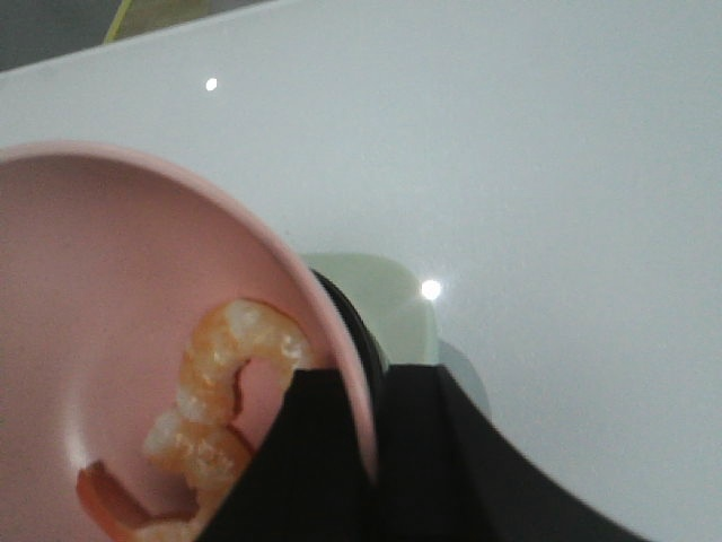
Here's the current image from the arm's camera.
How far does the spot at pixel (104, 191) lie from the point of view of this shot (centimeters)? 13.1 centimeters
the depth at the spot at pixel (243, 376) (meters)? 0.153 meters
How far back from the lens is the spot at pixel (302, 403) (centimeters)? 9.6 centimeters
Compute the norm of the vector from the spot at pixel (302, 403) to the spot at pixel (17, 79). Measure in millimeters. 715 millimeters
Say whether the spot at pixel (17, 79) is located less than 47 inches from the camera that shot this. yep
